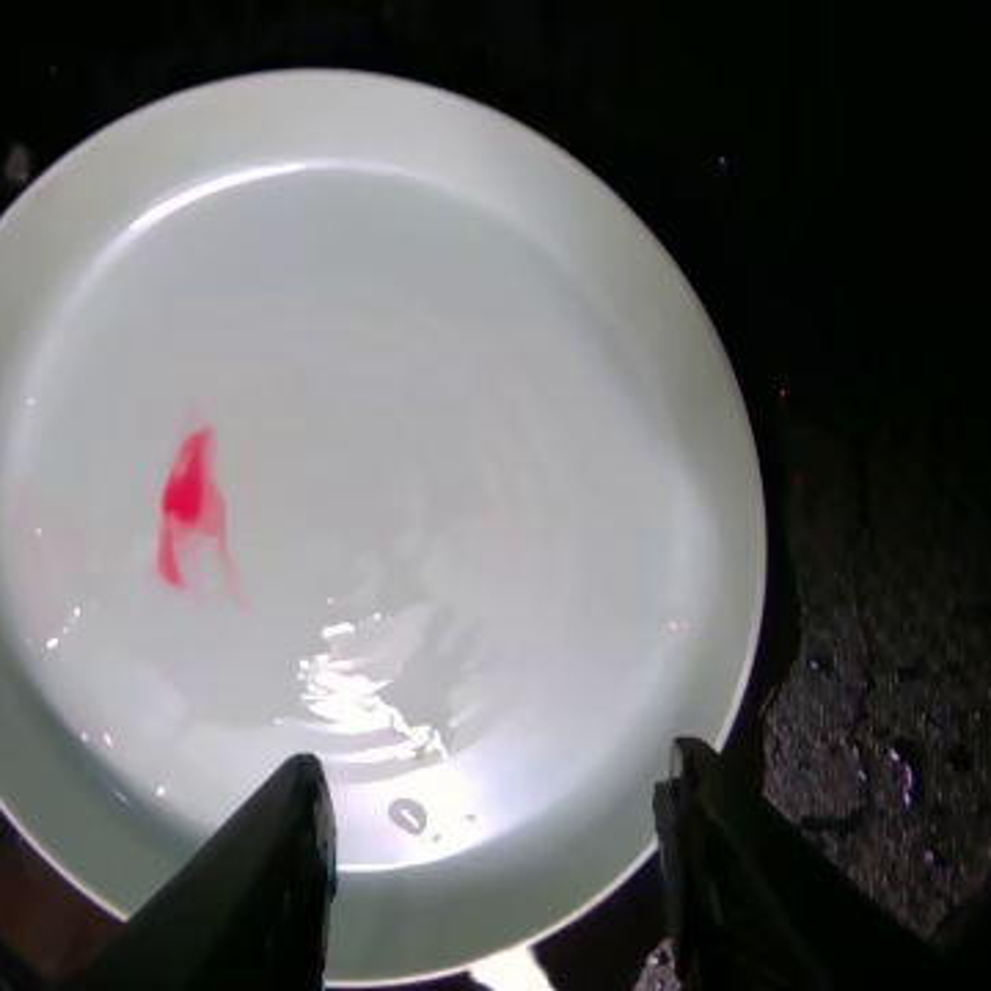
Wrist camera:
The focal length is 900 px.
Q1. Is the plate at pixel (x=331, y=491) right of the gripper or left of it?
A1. left

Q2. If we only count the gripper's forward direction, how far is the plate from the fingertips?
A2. 10.0 centimeters

